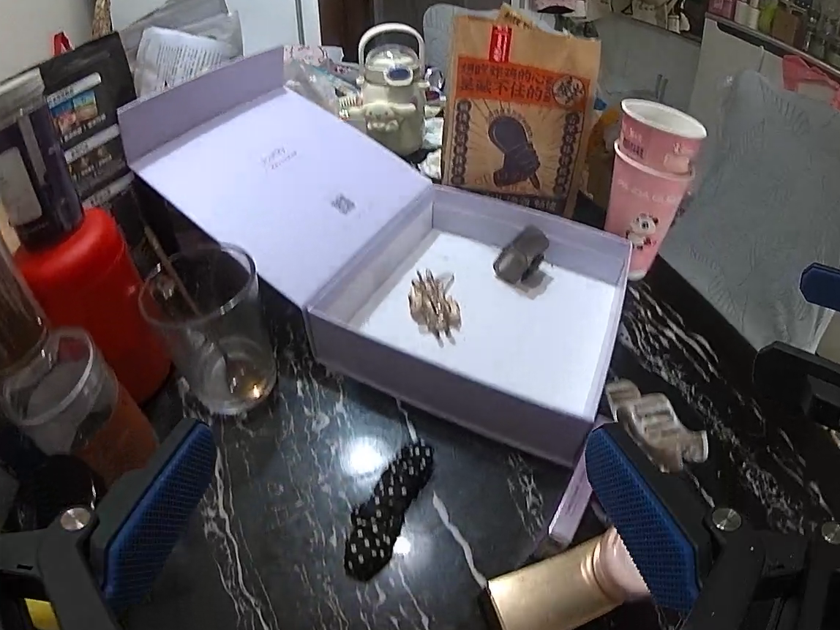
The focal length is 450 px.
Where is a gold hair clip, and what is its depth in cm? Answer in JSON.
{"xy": [436, 303], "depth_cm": 39.1}
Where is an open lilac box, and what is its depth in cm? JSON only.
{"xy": [451, 383], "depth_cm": 30.4}
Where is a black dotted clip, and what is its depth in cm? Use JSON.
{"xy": [392, 519], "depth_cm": 25.9}
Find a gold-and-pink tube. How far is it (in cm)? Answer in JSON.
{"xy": [560, 592], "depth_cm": 19.4}
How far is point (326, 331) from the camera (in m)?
0.343
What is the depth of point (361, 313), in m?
0.414
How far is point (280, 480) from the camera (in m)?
0.293
